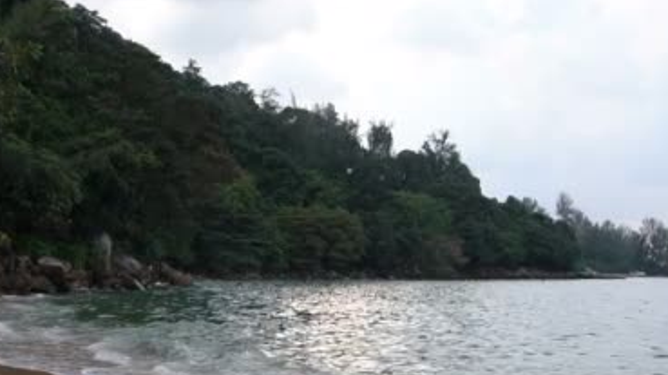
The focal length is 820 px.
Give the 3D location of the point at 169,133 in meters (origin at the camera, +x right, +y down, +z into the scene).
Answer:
(-10.25, -3.38, 50.37)

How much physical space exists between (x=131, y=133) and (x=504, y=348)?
32235 millimetres

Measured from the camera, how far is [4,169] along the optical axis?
36.9 m

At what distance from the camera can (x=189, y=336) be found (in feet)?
64.2

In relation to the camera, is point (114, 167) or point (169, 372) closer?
point (169, 372)

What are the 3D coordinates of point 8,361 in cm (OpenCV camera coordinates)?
(-553, 296, 1358)

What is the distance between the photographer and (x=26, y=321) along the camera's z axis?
69.6ft

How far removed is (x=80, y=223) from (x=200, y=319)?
23368 mm

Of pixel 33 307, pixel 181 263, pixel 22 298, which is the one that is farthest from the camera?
pixel 181 263

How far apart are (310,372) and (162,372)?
2628 millimetres

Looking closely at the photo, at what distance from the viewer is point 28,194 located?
125 feet

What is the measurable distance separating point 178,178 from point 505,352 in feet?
109

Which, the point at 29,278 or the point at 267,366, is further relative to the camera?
the point at 29,278

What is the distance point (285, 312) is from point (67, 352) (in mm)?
15651

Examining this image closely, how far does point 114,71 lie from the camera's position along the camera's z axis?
5113cm

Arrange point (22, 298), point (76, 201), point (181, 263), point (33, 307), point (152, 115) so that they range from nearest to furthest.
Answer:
point (33, 307) → point (22, 298) → point (76, 201) → point (152, 115) → point (181, 263)

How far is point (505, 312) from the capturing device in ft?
124

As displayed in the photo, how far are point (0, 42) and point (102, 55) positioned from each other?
143ft

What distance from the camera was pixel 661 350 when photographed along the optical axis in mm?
22443

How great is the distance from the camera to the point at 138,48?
52.7 metres

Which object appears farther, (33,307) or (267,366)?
(33,307)

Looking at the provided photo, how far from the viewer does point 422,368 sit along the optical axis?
628 inches

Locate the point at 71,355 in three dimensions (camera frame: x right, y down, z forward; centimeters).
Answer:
(-490, 315, 1505)
